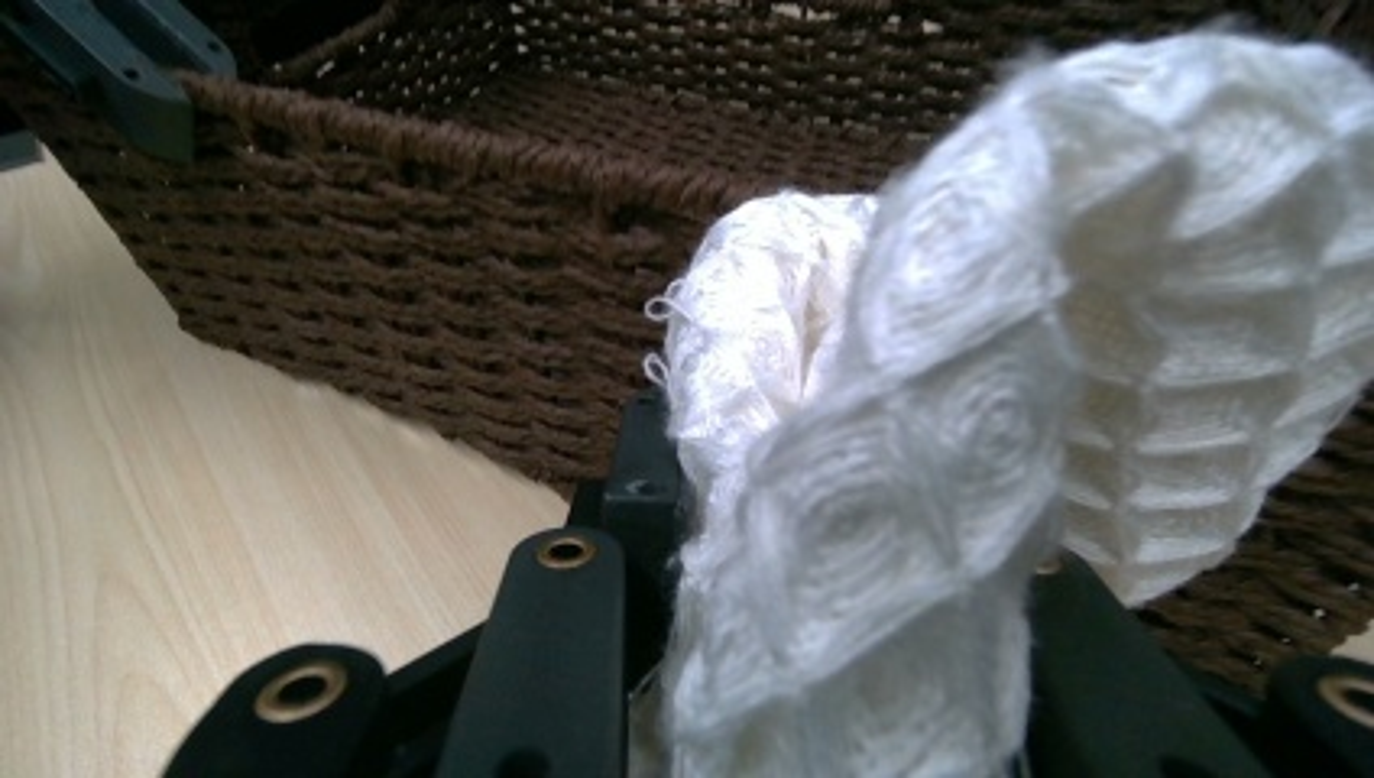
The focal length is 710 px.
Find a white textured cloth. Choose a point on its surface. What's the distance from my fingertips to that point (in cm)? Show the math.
Where the fingertips would meet: at (741, 430), depth ≈ 11.2 cm
White textured cloth: at (973, 487), depth ≈ 5.7 cm
Ahead = object depth - fingertip depth = 5.7 - 11.2 = -5.5 cm
Right of the fingertips ≈ 1.5 cm
Down from the fingertips ≈ 0.2 cm
Straight-line distance = √(ahead² + right² + down²) = √((-5.5)² + 1.5² + 0.2²) = 5.7 cm
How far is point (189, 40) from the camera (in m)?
0.178
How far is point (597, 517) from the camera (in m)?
0.089
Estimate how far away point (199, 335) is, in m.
0.281
